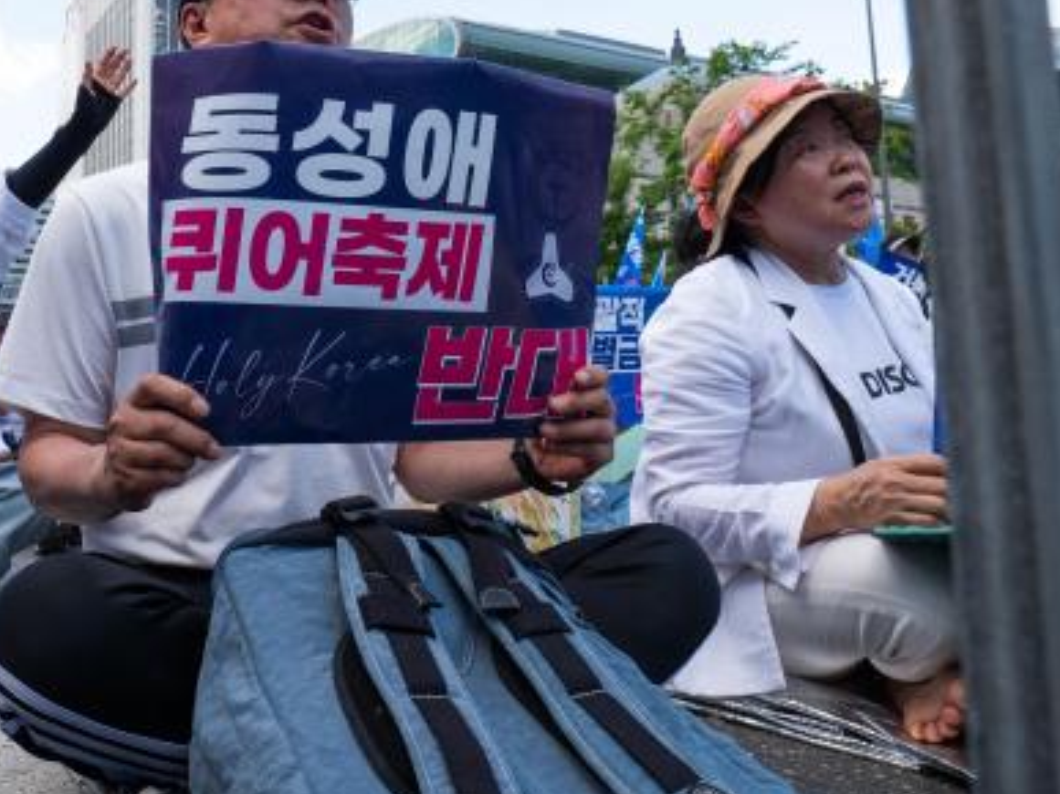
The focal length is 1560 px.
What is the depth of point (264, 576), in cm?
135.3
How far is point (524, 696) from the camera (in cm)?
128.3
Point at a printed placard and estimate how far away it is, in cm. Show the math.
Location: (373, 242)
Endpoints: (149, 214), (592, 264)
Size in pixels = √((592 − 149)² + (264 − 214)²) = 446 px
True size ≈ 38.7 cm
Depth = focal length × true size / size in pixels = 1560 × 38.7 / 446 = 135.4 cm
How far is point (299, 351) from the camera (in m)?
1.339
